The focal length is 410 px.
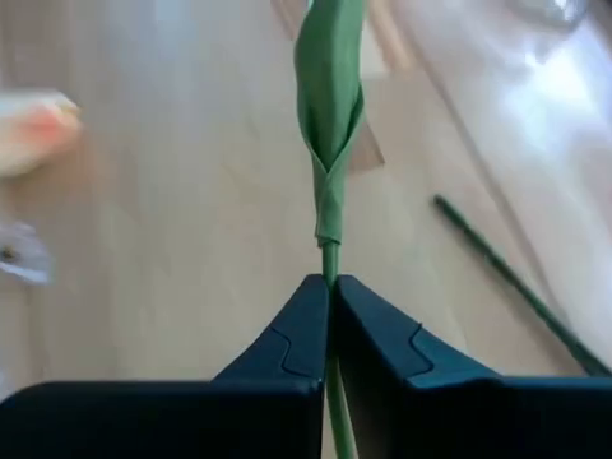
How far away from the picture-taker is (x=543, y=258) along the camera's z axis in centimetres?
19.4

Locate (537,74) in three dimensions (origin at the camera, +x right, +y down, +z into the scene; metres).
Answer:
(0.131, -0.088, 0.235)

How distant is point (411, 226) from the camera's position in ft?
0.633

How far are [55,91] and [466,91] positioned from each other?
8.34 inches

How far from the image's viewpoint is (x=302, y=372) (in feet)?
0.197

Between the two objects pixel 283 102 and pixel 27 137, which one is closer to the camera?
pixel 27 137

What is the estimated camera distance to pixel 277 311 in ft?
0.566

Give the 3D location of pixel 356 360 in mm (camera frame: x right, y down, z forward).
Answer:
(10, 26, 81)

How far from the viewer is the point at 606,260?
197mm

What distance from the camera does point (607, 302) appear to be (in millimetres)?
190

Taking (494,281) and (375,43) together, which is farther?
(375,43)

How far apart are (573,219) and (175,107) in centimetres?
20.3

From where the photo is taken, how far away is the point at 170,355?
0.162m

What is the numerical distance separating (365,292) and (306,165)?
0.115m

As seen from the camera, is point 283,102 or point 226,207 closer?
point 226,207

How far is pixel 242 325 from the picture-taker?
0.169 m

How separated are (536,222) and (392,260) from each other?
0.076 metres

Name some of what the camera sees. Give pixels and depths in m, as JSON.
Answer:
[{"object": "bare green stem", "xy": [330, 263], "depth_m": 0.105}, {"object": "wrapped leaf", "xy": [329, 89], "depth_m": 0.109}]
